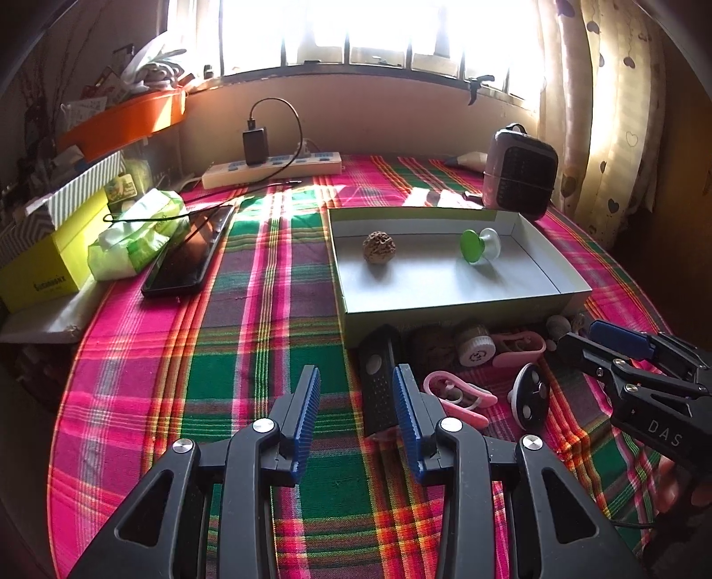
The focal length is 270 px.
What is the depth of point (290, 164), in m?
0.417
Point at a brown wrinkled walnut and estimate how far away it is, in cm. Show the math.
Pixel: (379, 246)
Opposite edges: (379, 231), (379, 264)
Size in pixels = 264 - 231 = 33 px
Real size: about 2.9 cm
Depth = focal length * real size / size in pixels = 270 * 2.9 / 33 = 23.7 cm
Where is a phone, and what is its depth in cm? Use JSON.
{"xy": [179, 270], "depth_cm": 23.2}
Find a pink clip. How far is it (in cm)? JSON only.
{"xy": [441, 382], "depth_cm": 15.6}
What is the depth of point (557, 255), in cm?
23.5
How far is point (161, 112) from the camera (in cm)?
30.2
